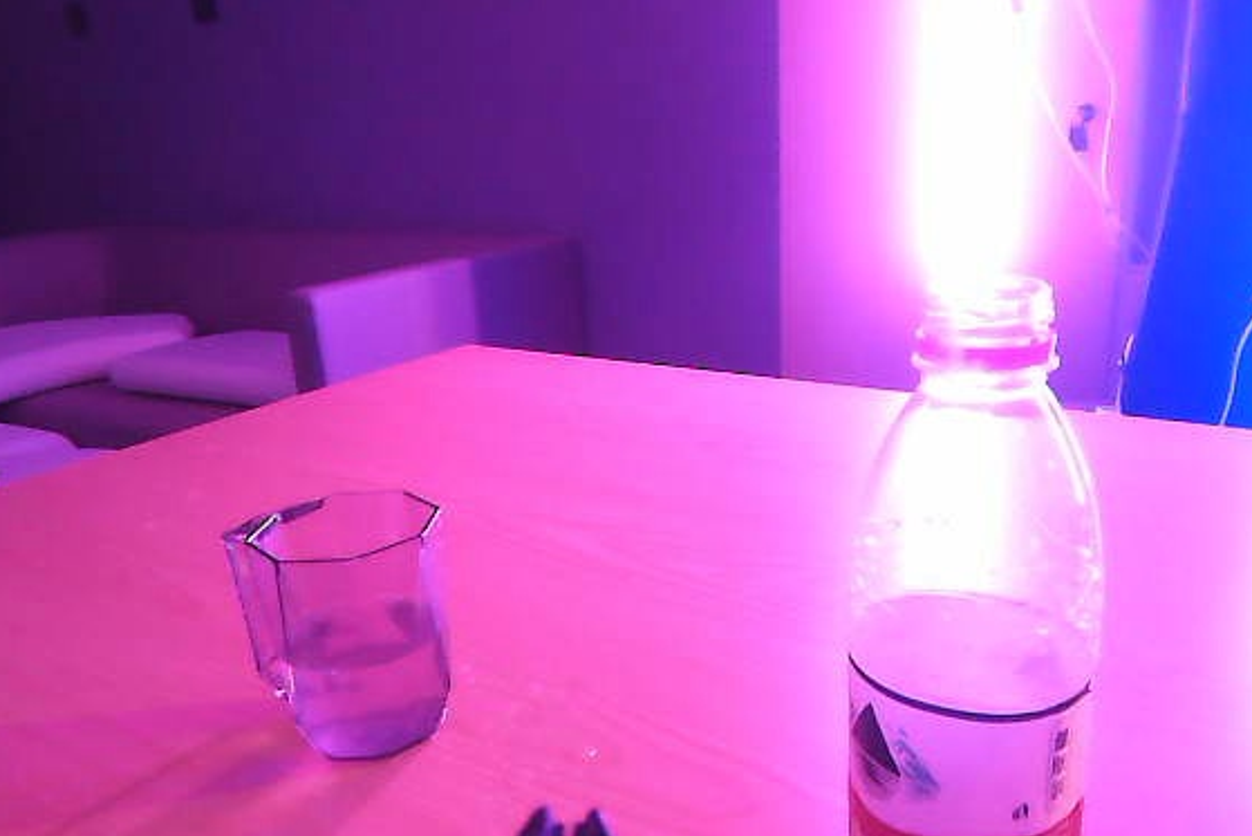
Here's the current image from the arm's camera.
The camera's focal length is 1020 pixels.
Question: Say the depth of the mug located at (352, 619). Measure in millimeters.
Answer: I'd estimate 424 mm.

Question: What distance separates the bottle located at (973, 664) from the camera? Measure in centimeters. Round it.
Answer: Around 25 cm.

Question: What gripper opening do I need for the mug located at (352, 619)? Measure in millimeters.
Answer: My estimate is 84 mm.

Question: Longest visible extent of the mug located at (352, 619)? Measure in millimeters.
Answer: It's 119 mm long.

